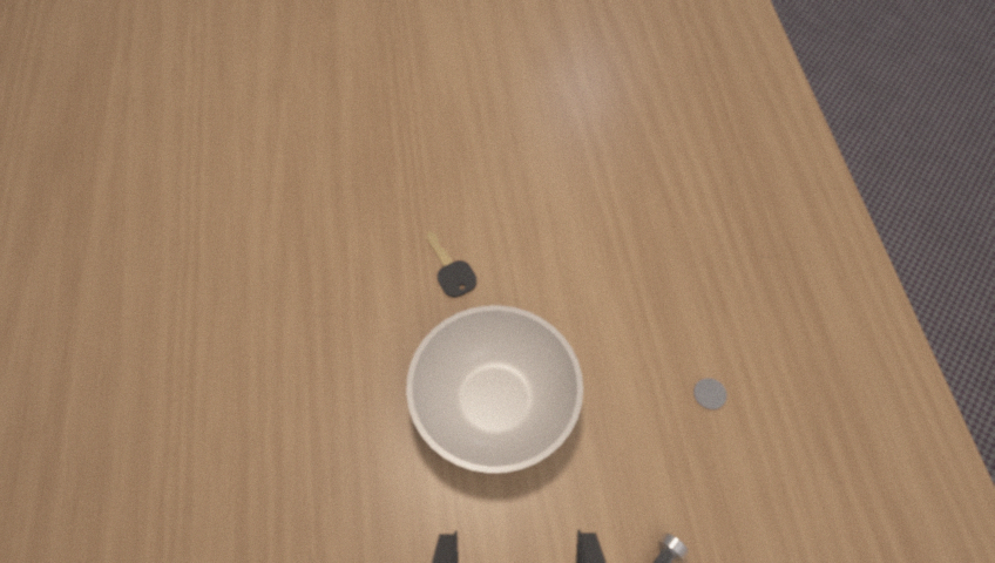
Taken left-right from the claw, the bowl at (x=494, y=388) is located 4 millimetres to the left.
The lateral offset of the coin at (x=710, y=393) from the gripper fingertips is 119 millimetres to the right.
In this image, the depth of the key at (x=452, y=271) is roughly 463 millimetres.
